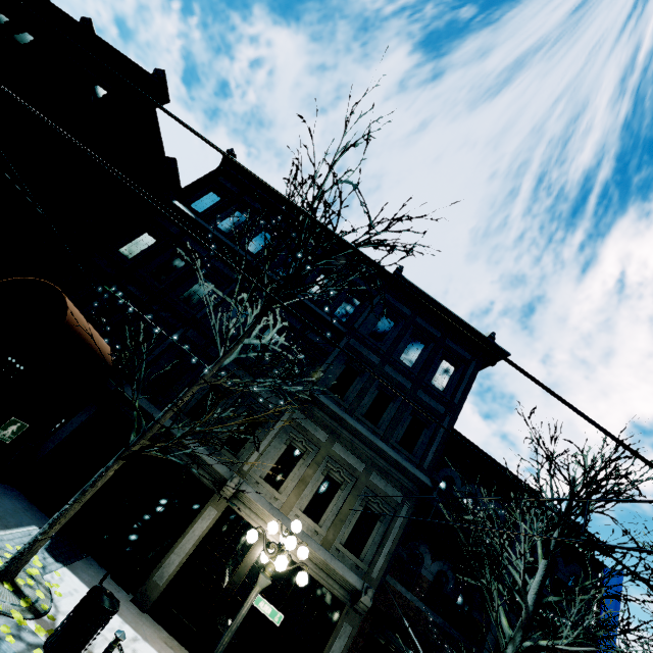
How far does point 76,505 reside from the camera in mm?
6426

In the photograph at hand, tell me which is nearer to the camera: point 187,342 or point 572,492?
point 572,492

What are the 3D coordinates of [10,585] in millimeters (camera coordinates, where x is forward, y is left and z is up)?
(5754, 5565, -4558)

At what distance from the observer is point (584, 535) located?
3.12 meters

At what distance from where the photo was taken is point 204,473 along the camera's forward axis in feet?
33.4

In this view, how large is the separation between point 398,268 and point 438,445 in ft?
24.8

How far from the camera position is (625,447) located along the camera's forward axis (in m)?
2.09

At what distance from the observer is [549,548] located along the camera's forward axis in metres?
7.66

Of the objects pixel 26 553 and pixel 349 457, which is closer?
pixel 26 553

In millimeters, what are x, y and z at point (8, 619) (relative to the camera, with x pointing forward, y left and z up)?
(5164, 5027, -4640)

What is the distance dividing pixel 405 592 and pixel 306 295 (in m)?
11.0

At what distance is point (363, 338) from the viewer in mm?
13680

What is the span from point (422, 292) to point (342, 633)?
12129 millimetres

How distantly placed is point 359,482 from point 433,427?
3736 millimetres

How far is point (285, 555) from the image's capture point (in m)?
5.93

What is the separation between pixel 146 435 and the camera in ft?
23.6

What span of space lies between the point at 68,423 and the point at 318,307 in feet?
30.7

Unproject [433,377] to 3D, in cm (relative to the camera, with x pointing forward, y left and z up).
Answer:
(1366, -446, -211)

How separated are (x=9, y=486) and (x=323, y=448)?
888 cm

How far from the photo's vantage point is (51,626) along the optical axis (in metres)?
5.68

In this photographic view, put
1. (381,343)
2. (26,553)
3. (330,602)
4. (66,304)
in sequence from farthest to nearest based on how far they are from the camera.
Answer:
(381,343) > (330,602) > (66,304) > (26,553)

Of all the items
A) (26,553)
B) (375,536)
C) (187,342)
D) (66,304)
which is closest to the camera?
(26,553)

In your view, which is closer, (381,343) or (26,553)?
(26,553)
